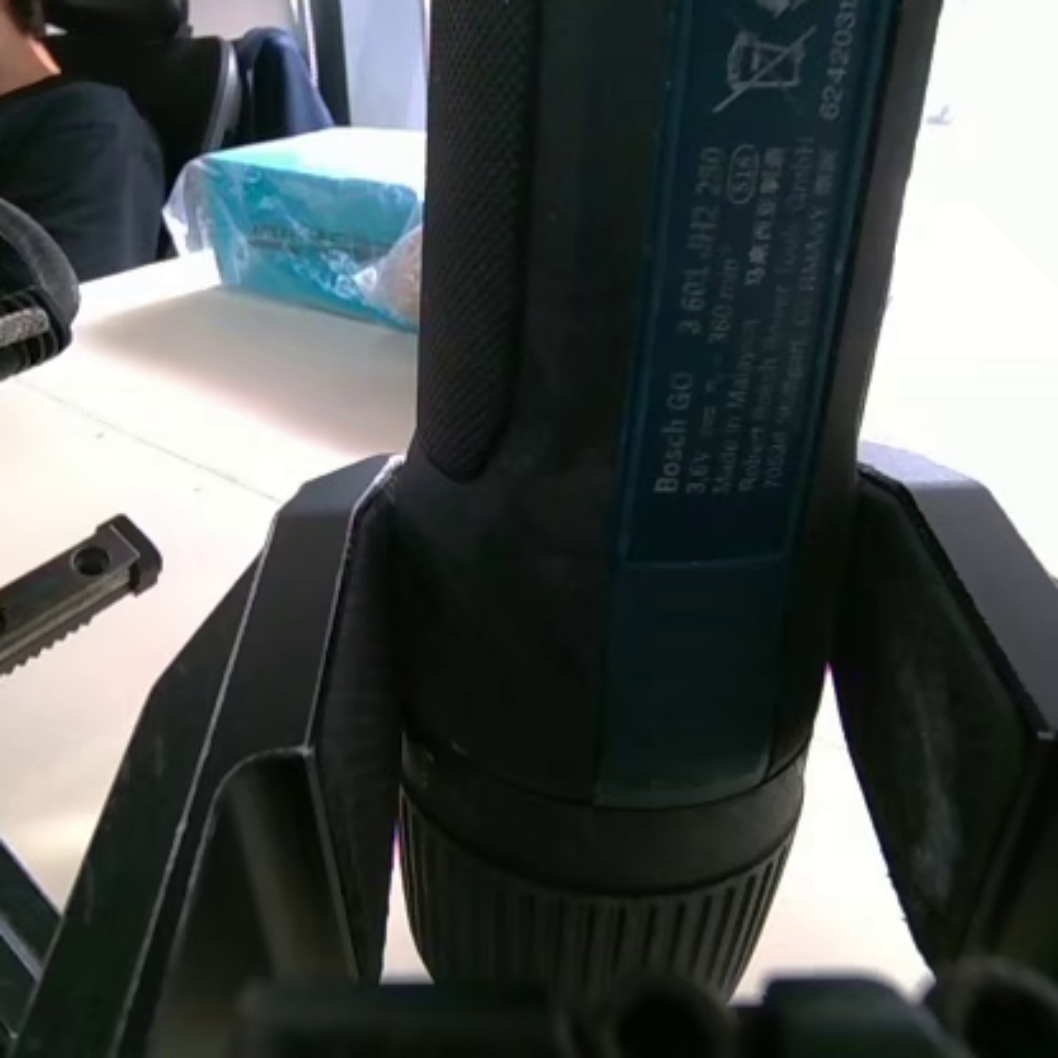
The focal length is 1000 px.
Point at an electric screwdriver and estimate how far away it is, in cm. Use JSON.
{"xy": [682, 26], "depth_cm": 5.9}
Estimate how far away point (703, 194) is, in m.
0.061
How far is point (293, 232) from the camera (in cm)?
64.3
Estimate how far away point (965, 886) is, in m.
0.064
